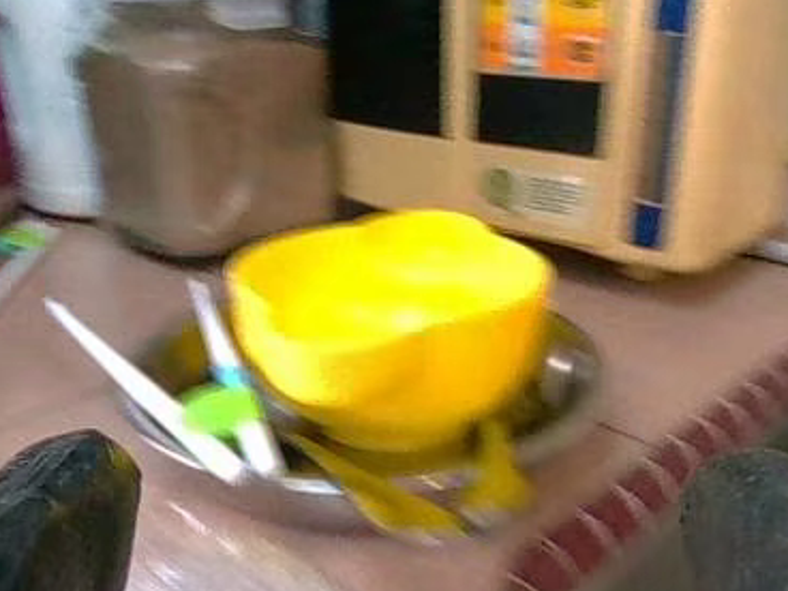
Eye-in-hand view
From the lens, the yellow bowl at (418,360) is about 24.5 centimetres away.
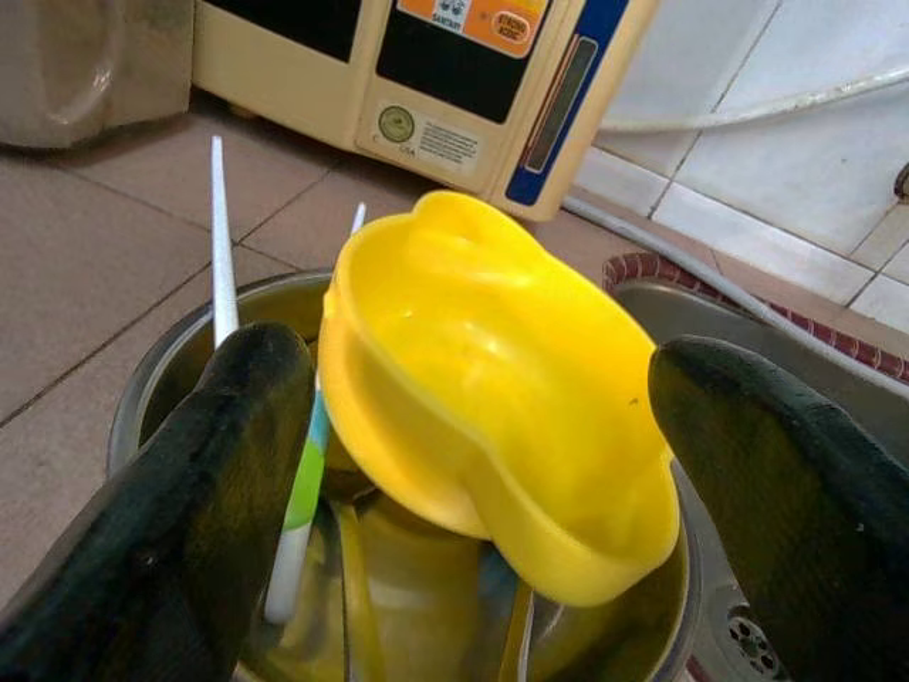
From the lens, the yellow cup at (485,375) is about 19.4 centimetres away.
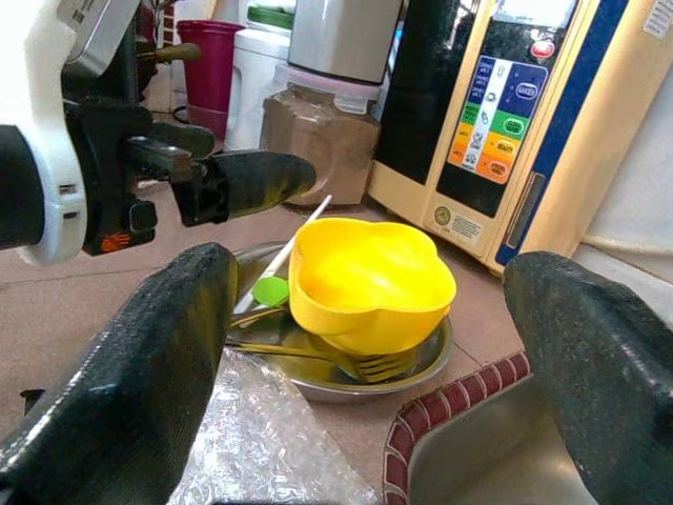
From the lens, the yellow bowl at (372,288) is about 30.2 centimetres away.
